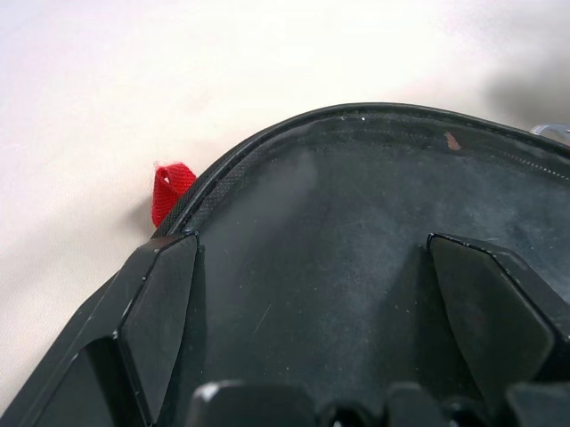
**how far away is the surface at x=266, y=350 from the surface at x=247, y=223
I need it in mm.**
Estimated: 38 millimetres.

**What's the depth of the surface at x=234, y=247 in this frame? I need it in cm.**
About 10.4 centimetres.

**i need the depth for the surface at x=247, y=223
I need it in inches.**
The camera is 4.3 inches from the surface at x=247, y=223.

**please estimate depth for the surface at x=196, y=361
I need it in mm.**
About 86 millimetres.

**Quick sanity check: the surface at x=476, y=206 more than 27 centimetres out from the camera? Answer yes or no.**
no

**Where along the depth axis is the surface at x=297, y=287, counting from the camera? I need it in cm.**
9.8 centimetres, roughly.

